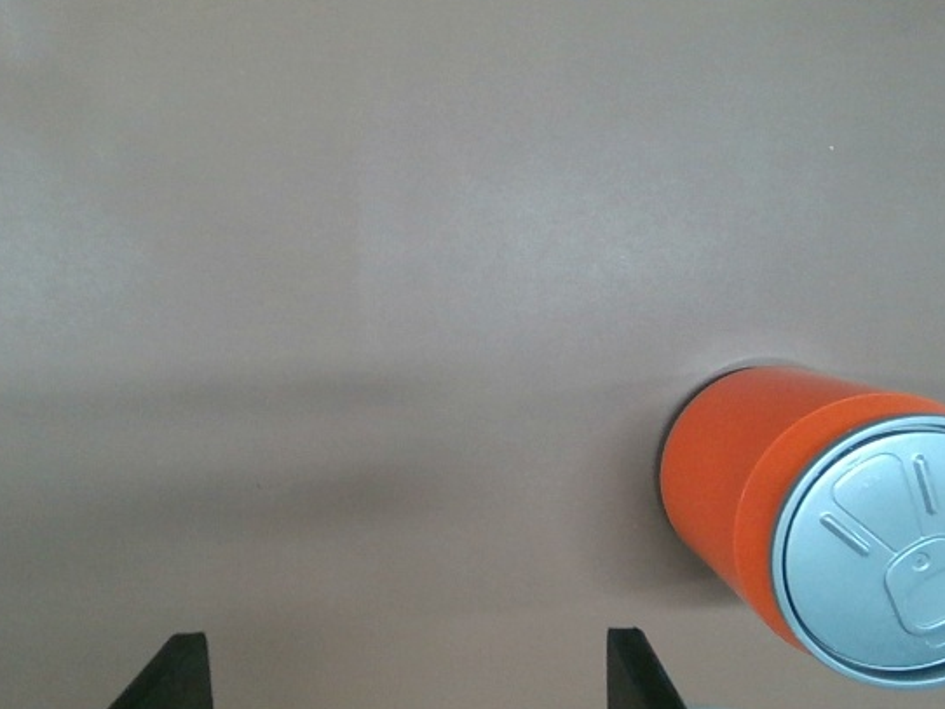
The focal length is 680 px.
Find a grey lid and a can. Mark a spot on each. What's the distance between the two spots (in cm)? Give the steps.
Grey lid: pixel (890, 556), depth ≈ 38.4 cm
Can: pixel (843, 500), depth ≈ 38.1 cm
Gap in the image plane ≈ 4.4 cm
Depth gap = 38.4 - 38.1 = 0.3 cm
Total distance = √(gap in the image plane² + depth gap²) = √(4.4² + 0.3²) = 4.4 cm
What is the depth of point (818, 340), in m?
0.567
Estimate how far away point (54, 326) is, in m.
0.574
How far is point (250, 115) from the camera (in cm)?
54.7
